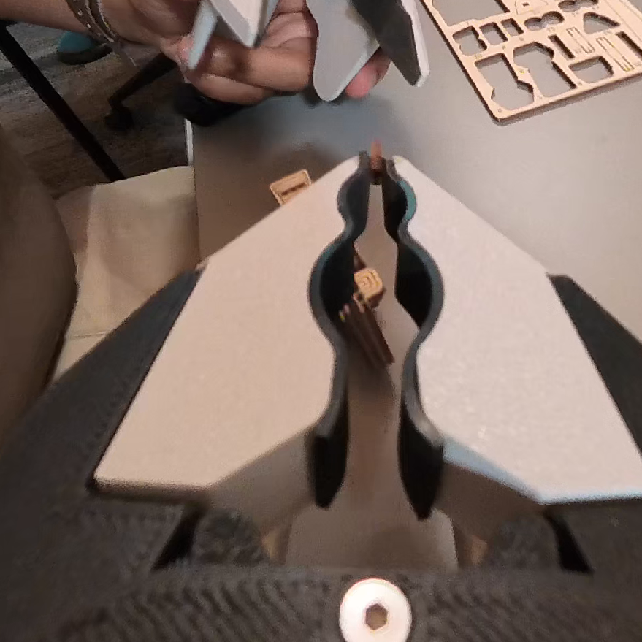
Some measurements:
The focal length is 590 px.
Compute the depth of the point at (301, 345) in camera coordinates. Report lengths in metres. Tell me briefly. About 0.084 m.
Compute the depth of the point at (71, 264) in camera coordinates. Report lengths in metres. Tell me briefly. About 0.340 m.
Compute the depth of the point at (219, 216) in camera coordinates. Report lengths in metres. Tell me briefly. About 0.266 m.
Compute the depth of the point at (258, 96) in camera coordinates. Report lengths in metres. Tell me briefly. About 0.279 m.
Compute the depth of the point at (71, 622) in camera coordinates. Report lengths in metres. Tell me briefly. About 0.058 m.
